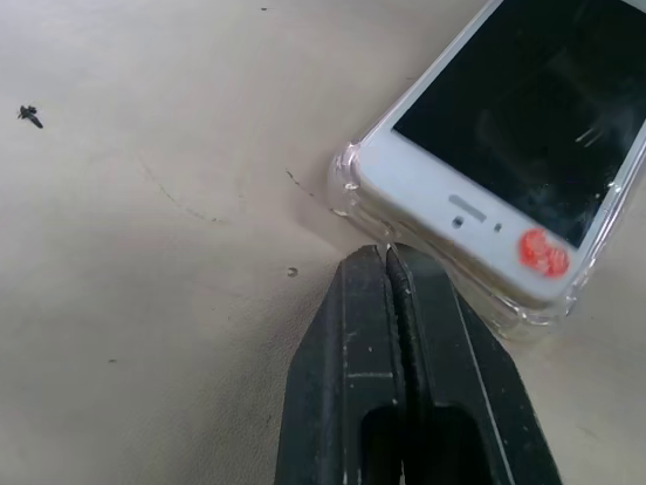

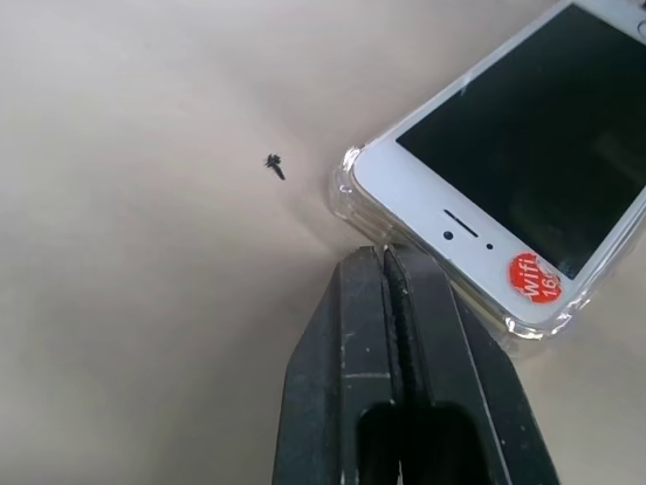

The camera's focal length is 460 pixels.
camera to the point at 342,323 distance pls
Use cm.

~6.5 centimeters

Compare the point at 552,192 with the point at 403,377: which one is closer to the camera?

the point at 403,377

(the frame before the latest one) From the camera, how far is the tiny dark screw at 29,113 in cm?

~11.1 centimeters

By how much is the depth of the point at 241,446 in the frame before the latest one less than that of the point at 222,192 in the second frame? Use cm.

3.0 centimeters

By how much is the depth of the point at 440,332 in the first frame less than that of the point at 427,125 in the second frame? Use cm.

5.1 centimeters

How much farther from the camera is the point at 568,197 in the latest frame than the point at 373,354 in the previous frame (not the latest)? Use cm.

4.7 centimeters

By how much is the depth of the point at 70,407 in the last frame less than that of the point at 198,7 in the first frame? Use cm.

4.9 centimeters

